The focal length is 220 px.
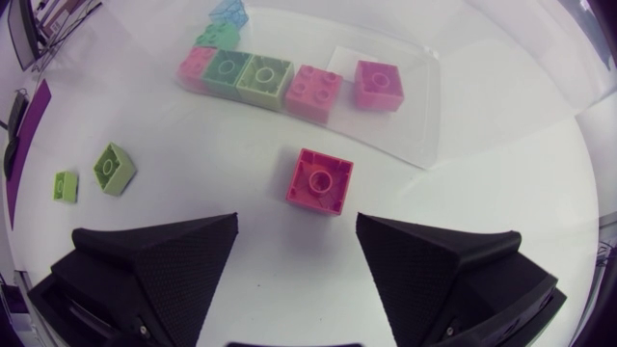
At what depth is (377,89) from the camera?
144mm

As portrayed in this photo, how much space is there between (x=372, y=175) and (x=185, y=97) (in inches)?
6.66

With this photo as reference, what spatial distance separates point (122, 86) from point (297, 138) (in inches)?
8.64

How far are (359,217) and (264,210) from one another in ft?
0.21

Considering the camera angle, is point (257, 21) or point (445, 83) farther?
point (257, 21)

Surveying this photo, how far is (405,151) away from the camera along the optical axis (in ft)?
0.50

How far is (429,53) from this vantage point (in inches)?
7.36

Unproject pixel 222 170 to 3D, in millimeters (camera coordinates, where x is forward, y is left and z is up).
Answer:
(151, 56, -5)

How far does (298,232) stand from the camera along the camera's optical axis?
137 millimetres

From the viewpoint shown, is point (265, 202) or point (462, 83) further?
point (462, 83)

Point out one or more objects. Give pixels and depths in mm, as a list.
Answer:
- pink brick (320, 180): 131 mm

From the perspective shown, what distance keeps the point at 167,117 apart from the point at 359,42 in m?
0.19

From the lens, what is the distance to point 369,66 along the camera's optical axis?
15.0 centimetres

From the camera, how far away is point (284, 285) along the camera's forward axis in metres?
0.13

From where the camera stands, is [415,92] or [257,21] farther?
[257,21]

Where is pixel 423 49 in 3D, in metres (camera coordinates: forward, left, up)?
(0.188, -0.135, 0.123)

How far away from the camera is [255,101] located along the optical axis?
0.524 feet

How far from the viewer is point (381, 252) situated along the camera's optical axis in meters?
0.08
